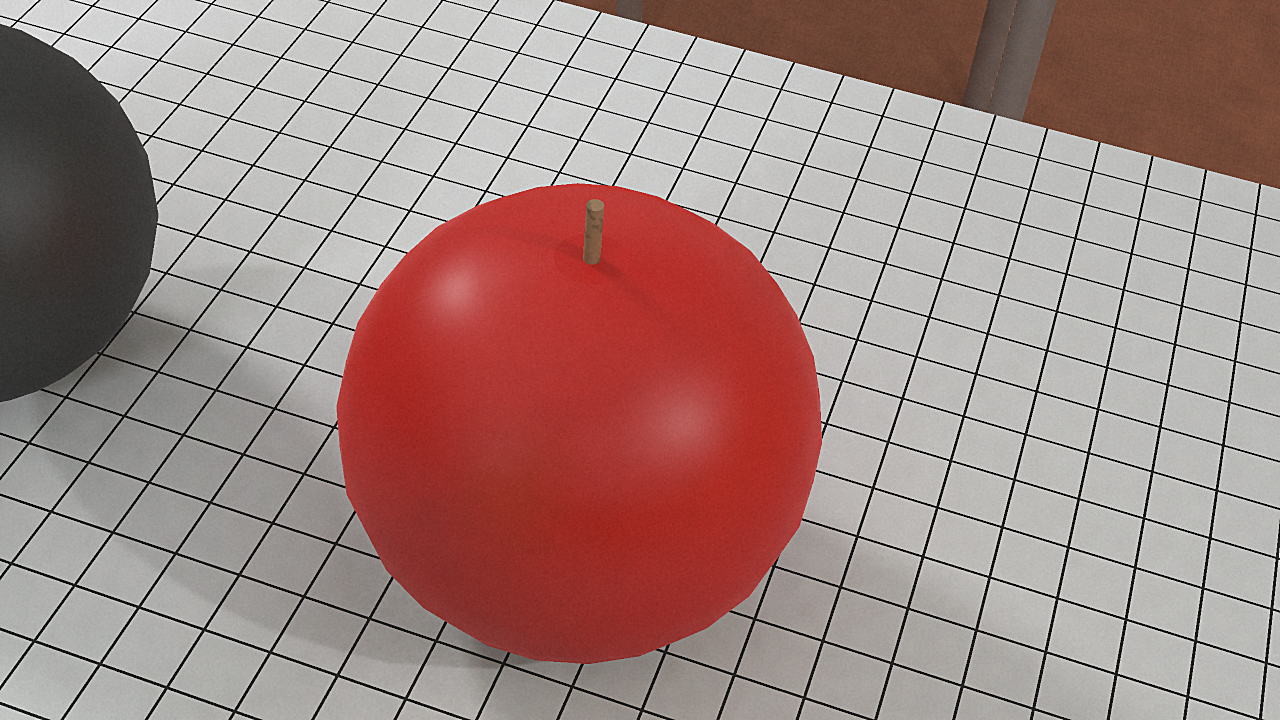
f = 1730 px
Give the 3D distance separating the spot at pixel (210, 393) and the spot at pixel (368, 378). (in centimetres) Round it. 8 centimeters
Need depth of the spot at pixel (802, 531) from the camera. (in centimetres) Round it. 31 centimeters
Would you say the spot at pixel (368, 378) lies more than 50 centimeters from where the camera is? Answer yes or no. No
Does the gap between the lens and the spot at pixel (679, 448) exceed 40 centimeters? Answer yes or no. No
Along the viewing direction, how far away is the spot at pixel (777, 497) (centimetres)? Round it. 25 centimeters
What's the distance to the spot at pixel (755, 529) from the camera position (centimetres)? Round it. 25 centimeters
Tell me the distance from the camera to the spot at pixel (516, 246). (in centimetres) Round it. 25 centimeters
